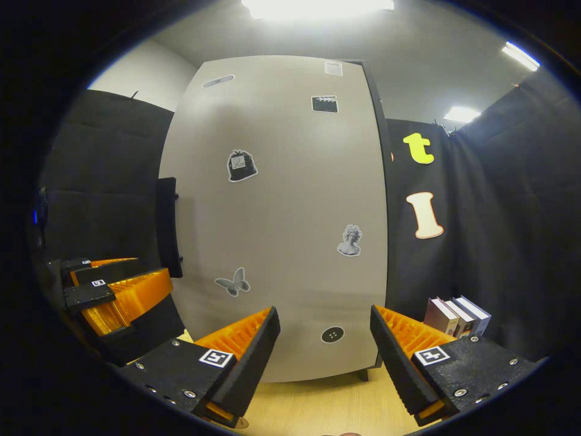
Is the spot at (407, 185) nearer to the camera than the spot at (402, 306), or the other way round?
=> The spot at (402, 306)
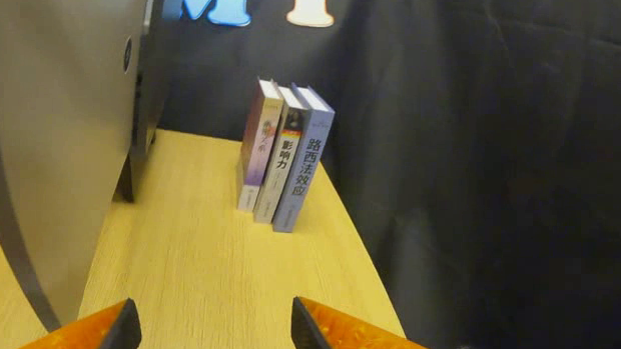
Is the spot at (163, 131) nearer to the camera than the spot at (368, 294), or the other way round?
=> The spot at (368, 294)
